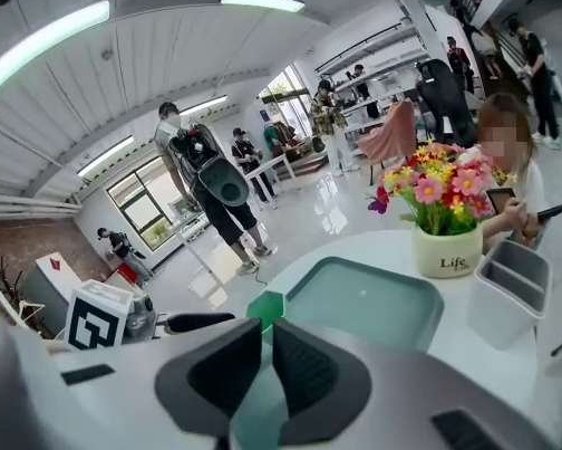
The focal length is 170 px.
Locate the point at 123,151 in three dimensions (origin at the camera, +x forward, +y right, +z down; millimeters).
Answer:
(2676, -3451, -1714)

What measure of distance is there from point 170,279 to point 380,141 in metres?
3.666

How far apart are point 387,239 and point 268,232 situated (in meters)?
2.000

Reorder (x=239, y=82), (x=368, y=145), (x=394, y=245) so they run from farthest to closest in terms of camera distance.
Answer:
(x=239, y=82) → (x=368, y=145) → (x=394, y=245)

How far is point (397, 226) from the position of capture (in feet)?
4.178

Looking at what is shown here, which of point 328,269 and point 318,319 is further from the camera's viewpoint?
point 328,269

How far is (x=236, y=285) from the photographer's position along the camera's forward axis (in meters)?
1.622

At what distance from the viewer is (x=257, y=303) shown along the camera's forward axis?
235 mm

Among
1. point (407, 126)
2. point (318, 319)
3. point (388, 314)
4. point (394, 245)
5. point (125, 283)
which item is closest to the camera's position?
point (388, 314)

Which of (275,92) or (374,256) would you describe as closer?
(374,256)

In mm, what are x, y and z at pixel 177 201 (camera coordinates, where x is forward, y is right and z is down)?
(1710, -1171, -281)

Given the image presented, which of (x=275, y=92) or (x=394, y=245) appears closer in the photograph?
(x=394, y=245)

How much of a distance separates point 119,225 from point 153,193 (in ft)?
3.721

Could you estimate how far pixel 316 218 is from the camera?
2.040 m

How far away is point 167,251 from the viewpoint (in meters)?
3.518

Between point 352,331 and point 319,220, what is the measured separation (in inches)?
70.48

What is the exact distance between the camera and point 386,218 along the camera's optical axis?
1426 mm

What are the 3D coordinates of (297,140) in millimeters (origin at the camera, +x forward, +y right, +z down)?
(4984, 531, -2640)

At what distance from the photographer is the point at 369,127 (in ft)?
9.342

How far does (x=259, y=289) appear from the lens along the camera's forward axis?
1426 millimetres

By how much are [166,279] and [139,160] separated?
3.009m

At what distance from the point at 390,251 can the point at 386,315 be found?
14.0cm

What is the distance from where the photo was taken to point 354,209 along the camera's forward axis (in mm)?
1816
